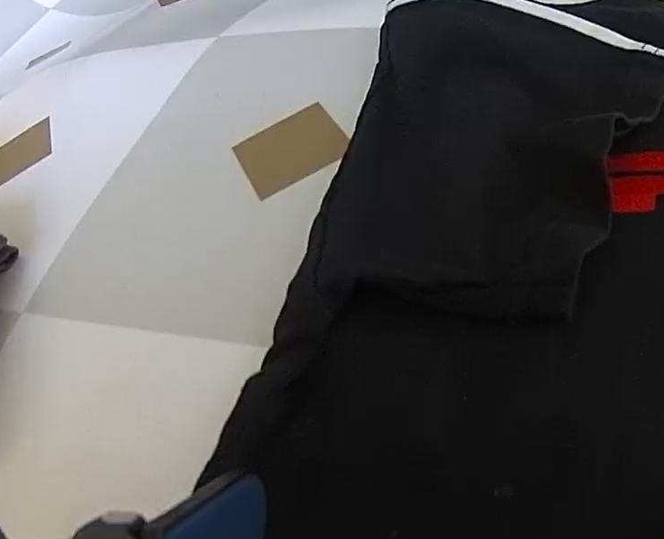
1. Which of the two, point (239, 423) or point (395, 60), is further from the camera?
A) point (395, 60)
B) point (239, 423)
A
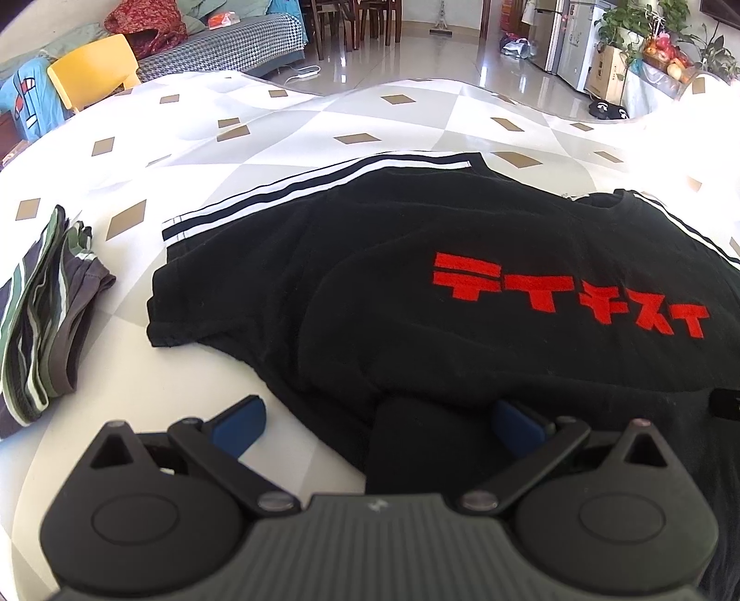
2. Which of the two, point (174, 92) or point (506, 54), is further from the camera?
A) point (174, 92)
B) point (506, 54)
B
